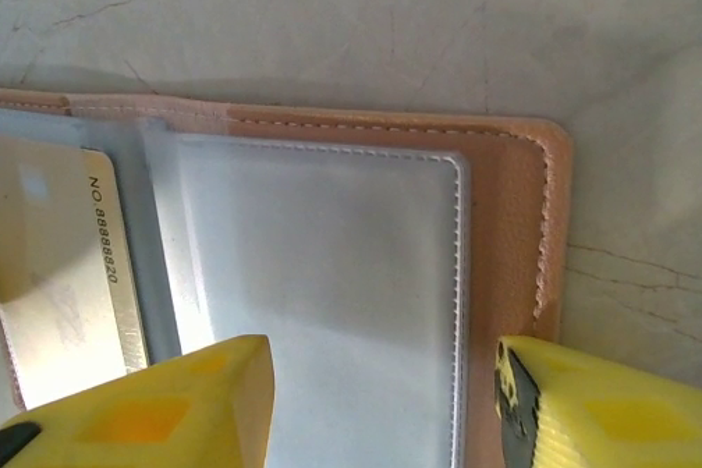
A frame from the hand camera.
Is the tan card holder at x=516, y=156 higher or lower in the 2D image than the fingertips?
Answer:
Higher
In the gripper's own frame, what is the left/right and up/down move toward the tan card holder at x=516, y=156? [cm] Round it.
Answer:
Right 2cm, then up 4cm
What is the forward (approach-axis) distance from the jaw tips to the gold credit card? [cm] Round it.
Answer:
About 4cm
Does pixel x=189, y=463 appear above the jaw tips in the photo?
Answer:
No
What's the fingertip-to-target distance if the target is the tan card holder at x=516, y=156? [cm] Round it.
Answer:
About 4cm
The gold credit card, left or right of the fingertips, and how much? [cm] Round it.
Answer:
Left 8cm
